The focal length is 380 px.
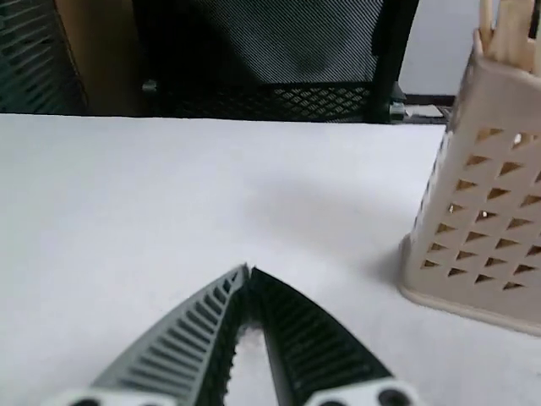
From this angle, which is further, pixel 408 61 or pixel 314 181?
pixel 408 61

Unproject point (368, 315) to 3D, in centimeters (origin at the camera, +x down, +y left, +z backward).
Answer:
(7.5, -6.5, -25.4)

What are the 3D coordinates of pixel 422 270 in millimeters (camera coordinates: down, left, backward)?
(44, -100, -252)

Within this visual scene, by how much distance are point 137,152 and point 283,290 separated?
346 mm

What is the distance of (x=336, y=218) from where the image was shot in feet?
1.094

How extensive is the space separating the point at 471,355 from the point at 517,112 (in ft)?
0.479

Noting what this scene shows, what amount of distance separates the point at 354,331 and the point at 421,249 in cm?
6.7

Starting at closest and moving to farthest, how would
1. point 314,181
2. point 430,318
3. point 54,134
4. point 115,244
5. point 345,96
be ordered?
point 430,318, point 115,244, point 314,181, point 54,134, point 345,96

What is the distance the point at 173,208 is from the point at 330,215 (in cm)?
14.0

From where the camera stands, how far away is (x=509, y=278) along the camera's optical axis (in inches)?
9.01

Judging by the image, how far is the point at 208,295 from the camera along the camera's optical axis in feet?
0.377

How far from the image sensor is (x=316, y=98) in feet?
2.430

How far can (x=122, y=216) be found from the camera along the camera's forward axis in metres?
0.333

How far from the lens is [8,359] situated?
226 mm

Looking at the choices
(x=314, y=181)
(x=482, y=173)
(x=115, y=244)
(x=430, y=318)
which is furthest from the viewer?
(x=314, y=181)

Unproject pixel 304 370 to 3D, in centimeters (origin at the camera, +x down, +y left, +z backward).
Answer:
(3.8, -0.8, -8.8)

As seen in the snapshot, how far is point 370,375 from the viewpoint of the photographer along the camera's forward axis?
8.2 centimetres

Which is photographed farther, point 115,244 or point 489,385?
point 115,244

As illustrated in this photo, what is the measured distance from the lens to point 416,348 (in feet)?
0.775

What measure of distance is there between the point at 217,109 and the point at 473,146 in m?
0.648

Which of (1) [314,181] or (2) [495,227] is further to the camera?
(1) [314,181]

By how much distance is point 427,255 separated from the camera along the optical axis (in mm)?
244

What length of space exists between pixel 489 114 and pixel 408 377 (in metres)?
0.150
